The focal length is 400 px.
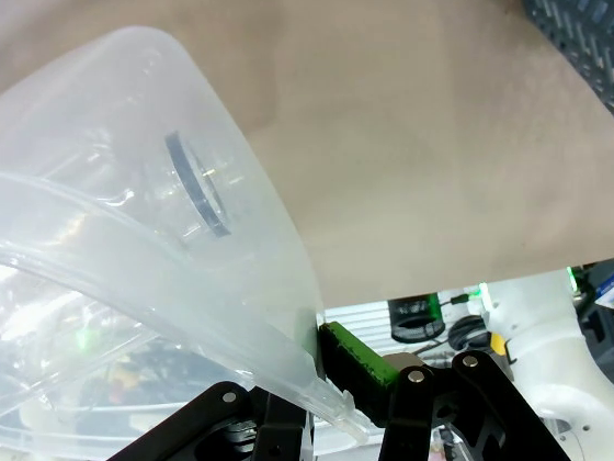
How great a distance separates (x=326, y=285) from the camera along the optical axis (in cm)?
36.4

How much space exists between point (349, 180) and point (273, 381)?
191 millimetres

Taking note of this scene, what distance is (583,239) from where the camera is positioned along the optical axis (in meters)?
0.320

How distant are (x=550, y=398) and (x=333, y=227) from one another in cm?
34.4

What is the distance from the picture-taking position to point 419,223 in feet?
0.991

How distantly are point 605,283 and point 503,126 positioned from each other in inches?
56.62

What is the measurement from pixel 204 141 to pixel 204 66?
0.042m

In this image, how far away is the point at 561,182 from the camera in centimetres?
26.8

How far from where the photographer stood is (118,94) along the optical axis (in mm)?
192

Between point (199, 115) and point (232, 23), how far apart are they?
54 mm

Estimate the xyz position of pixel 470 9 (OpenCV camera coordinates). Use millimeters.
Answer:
(87, -119, 178)

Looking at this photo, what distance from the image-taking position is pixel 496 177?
0.266 meters

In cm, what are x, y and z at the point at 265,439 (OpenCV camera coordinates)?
(-1.0, 4.9, 8.5)

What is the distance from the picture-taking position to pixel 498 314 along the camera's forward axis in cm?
48.7

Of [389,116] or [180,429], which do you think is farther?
[389,116]

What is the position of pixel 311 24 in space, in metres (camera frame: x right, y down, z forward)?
(0.002, -0.107, 0.188)

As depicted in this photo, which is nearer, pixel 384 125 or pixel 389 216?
pixel 384 125

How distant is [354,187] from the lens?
27.3 centimetres

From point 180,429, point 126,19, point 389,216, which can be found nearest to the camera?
point 180,429

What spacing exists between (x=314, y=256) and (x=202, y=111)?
6.40 inches

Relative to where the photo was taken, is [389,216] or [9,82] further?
[389,216]

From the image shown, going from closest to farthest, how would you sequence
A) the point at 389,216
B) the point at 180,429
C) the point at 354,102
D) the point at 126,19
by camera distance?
the point at 180,429
the point at 126,19
the point at 354,102
the point at 389,216

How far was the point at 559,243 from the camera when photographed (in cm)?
32.4
